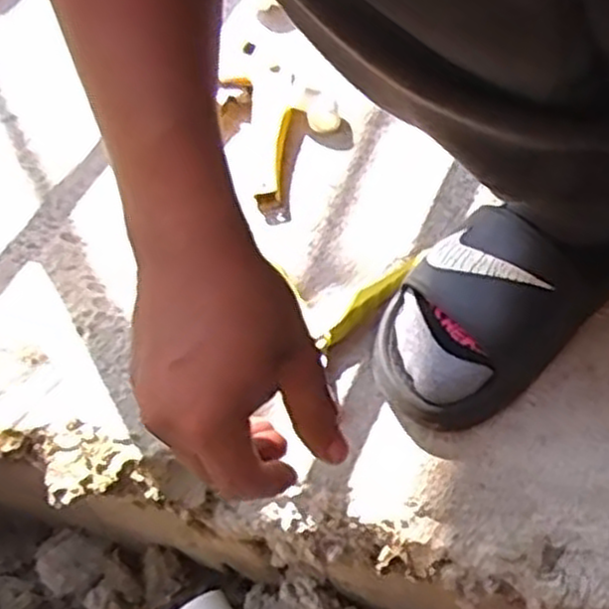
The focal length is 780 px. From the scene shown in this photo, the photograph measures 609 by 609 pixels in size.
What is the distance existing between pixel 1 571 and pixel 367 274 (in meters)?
0.388

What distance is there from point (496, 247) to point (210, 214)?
228 mm

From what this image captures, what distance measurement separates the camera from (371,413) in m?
0.539

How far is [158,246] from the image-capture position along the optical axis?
0.362m

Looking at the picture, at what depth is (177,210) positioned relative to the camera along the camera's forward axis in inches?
14.21

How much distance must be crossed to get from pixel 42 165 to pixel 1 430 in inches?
11.01

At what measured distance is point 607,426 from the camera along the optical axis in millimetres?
497

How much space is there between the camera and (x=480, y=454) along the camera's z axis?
0.502m

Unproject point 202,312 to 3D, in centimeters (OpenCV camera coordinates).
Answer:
(-4.4, 0.4, 36.3)

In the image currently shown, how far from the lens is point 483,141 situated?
0.408m

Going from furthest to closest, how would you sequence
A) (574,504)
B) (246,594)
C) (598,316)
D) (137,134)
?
1. (246,594)
2. (598,316)
3. (574,504)
4. (137,134)

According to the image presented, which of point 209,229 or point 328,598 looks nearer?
point 209,229

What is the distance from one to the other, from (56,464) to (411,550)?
246 mm

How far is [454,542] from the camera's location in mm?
479

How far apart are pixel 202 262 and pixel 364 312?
8.90 inches

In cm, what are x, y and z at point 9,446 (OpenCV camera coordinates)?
(-19.9, 9.8, 57.4)

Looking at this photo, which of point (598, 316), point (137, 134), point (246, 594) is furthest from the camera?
point (246, 594)

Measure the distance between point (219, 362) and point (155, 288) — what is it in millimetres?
44

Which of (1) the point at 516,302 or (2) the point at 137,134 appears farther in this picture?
(1) the point at 516,302

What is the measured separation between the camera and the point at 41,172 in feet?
2.447

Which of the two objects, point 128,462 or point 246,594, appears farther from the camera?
point 246,594

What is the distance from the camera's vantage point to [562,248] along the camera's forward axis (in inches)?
19.22

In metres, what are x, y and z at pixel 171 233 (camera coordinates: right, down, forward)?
(-0.057, -0.032, 0.360)
